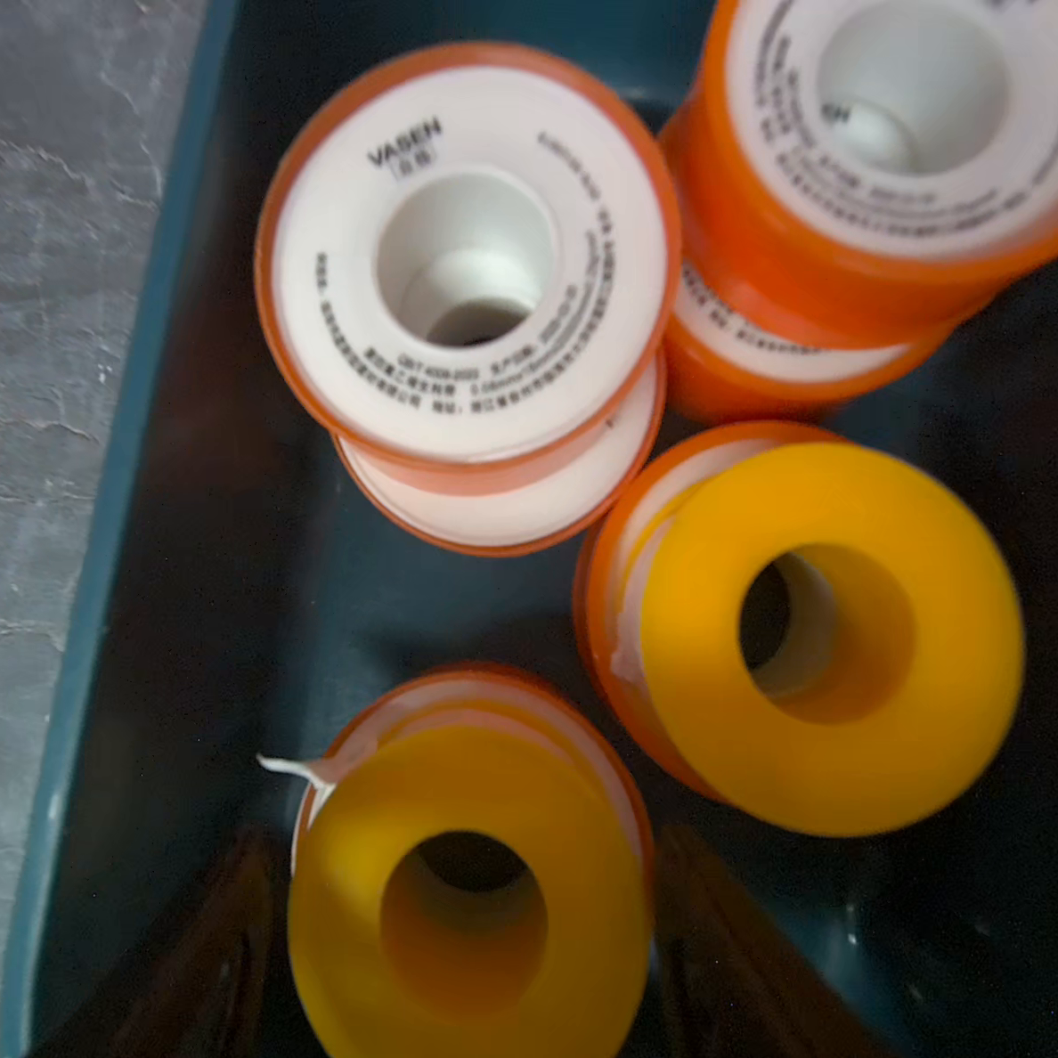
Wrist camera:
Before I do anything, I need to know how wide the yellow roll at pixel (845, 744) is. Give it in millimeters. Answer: 58 millimeters
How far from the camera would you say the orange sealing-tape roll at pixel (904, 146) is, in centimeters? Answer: 11.0 centimeters
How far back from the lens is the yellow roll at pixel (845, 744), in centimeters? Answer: 9.5 centimeters
